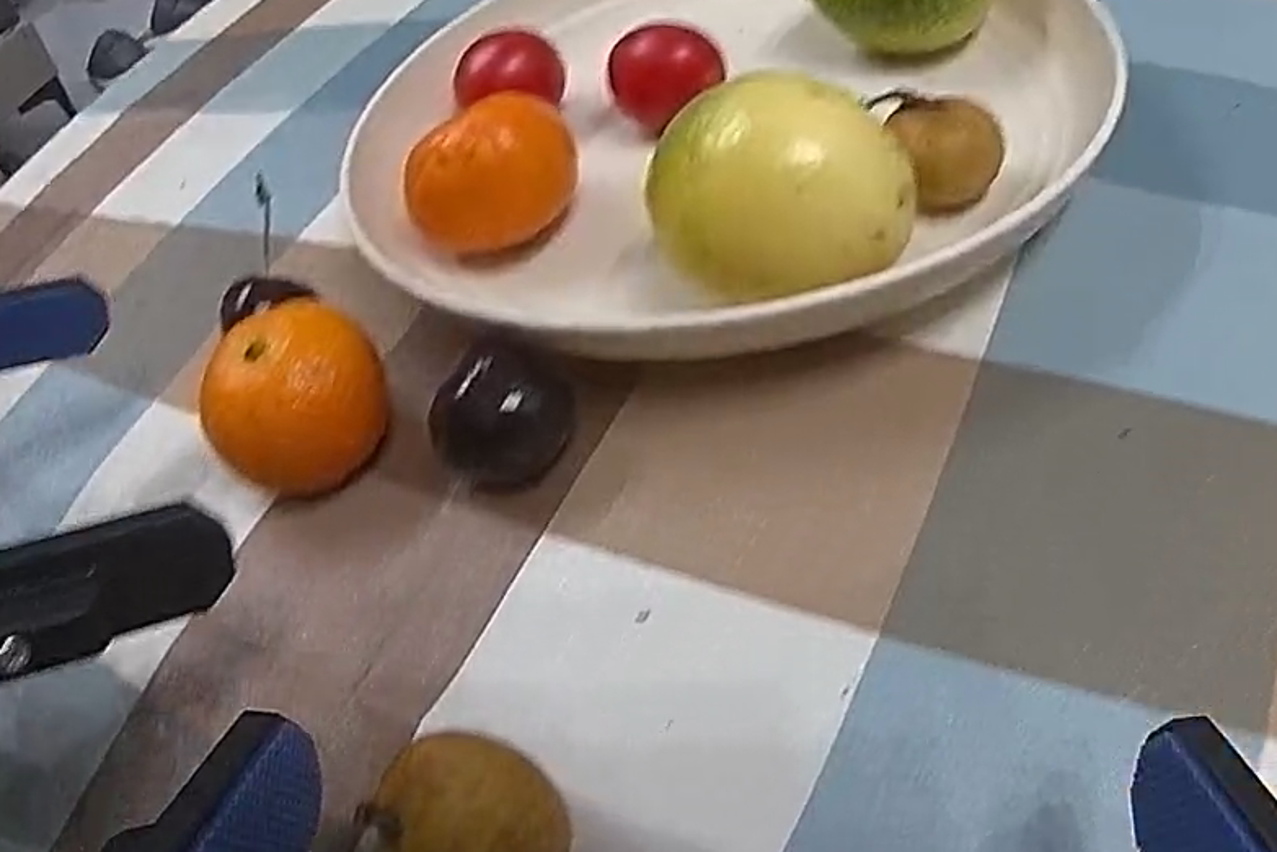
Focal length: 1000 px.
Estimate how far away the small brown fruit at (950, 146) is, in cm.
27.6
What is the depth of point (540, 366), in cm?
24.1
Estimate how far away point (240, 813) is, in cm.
9.0
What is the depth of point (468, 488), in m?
0.249
